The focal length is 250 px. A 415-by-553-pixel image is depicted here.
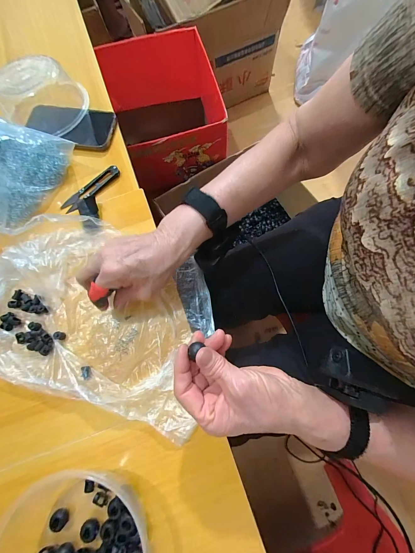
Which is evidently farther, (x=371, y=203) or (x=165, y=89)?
(x=165, y=89)

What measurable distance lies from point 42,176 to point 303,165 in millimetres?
370

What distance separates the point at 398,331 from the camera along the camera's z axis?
0.193 meters

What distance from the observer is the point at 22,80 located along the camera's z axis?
0.371m

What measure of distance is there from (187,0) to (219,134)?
0.427 meters

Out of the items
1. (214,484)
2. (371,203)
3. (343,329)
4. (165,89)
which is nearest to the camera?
(371,203)

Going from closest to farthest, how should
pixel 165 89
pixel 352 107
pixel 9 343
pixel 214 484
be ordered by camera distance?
pixel 352 107 → pixel 214 484 → pixel 9 343 → pixel 165 89

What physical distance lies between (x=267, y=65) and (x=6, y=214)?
109.9 cm

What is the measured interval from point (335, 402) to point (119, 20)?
176.0cm

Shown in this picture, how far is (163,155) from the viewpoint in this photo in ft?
2.088

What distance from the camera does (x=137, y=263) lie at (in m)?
0.257

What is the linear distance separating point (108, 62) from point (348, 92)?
30.30 inches

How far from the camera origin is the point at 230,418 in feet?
0.689

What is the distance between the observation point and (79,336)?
0.319 metres

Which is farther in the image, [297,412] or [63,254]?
[63,254]

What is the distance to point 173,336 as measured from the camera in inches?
12.32

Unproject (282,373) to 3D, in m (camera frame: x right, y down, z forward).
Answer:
(0.073, 0.094, 0.243)

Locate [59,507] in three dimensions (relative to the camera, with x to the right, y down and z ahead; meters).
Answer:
(-0.159, 0.250, 0.271)

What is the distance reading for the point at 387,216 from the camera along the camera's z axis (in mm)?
183

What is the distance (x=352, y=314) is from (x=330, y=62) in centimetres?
106.3

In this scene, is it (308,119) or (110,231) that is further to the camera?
(110,231)

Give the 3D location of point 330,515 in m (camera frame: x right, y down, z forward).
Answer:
(0.323, 0.629, 0.660)

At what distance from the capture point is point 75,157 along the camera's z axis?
0.402 meters
